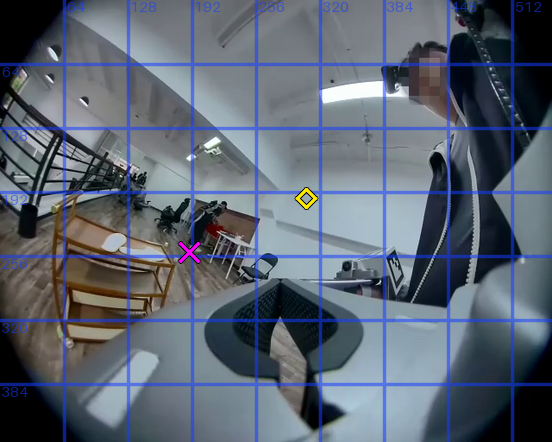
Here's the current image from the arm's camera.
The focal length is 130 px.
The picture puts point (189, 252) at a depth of 8.7 feet.
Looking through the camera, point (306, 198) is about 8.5 feet away.
